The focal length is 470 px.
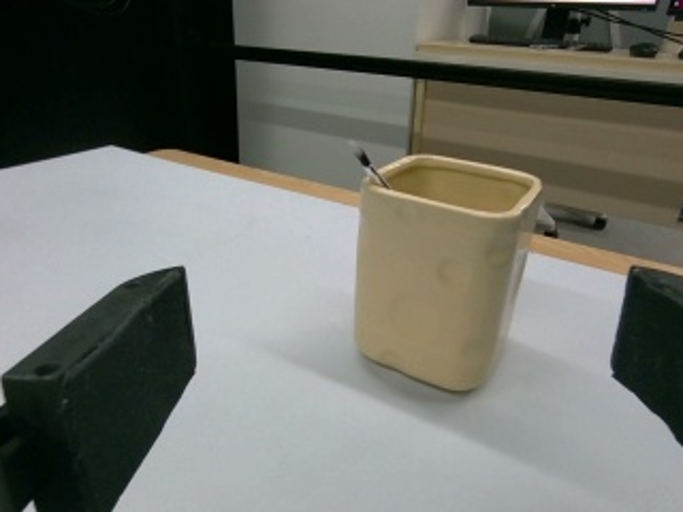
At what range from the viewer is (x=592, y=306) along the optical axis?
33.5 centimetres

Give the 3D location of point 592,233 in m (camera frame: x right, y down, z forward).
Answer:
(1.067, -0.094, 1.919)

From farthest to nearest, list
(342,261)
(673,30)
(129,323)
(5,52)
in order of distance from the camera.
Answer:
1. (673,30)
2. (5,52)
3. (342,261)
4. (129,323)

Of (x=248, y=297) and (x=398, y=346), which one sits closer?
(x=398, y=346)

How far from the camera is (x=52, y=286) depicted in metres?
0.344

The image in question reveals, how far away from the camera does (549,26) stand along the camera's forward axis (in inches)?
63.38

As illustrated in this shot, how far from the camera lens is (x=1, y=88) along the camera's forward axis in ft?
4.185

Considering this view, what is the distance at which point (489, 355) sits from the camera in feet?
0.790

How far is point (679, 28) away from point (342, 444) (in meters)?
1.818

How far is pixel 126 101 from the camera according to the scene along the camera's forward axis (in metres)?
1.541

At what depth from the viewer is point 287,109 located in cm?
177.6

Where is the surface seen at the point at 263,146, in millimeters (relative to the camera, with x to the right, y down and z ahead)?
(-314, -446, 1902)

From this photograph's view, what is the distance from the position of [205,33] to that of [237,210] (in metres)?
1.260

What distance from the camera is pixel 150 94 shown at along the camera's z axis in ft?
5.236

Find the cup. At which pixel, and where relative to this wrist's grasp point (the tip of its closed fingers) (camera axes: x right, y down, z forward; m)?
[442,274], offset (0.034, 0.002, 0.105)

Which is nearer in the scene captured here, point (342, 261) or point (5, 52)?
point (342, 261)

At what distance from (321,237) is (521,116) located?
1.124 meters

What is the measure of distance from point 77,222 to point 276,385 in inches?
12.00
